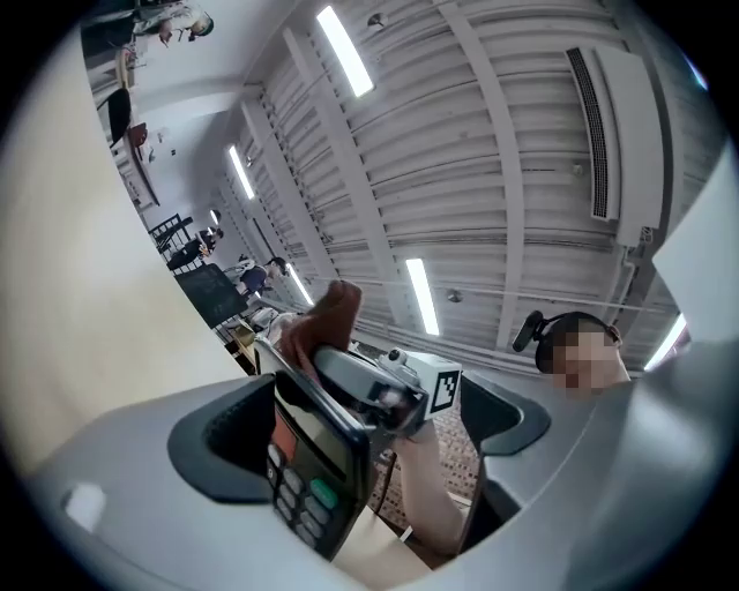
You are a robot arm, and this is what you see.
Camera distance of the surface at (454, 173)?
Roughly 5.2 feet.
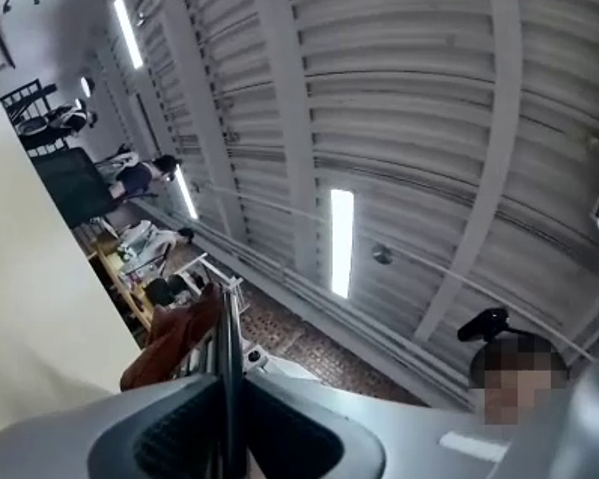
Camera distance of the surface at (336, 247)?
Roughly 7.5 feet.
